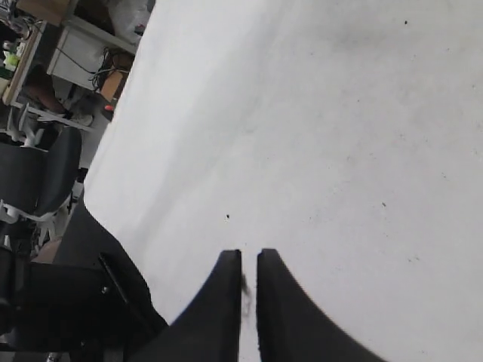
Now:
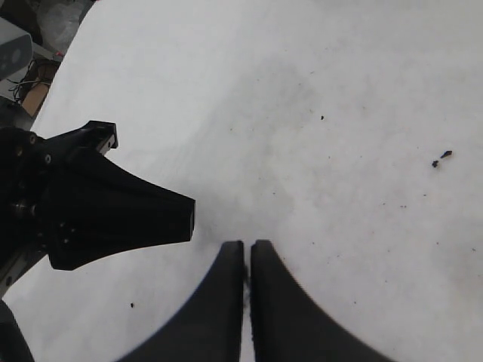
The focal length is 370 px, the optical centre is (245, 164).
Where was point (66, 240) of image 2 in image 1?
moved
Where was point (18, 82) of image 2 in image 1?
[96, 72]
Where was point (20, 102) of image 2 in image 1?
[99, 90]
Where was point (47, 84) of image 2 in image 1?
[121, 72]
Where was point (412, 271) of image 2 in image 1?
out of view
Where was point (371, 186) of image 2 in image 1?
[457, 75]
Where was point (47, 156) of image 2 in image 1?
moved
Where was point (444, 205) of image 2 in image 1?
out of view
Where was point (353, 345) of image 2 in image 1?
on the gripper
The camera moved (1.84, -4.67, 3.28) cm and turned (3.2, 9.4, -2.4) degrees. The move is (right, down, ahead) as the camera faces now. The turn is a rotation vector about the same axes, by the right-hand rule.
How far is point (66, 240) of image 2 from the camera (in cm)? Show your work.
Match in image 1: it moved, so can't triangulate
Depth ≈ 16.5 cm
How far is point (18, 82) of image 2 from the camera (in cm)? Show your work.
Match in image 1: (96, 72)
Lens distortion: small
Without the rotation = (96, 72) rotated by (-3.2, -9.4, 2.4) degrees = (26, 79)
Shift in x = 26 - 18 = 8 px, too small to triangulate
Depth ≈ 216.6 cm
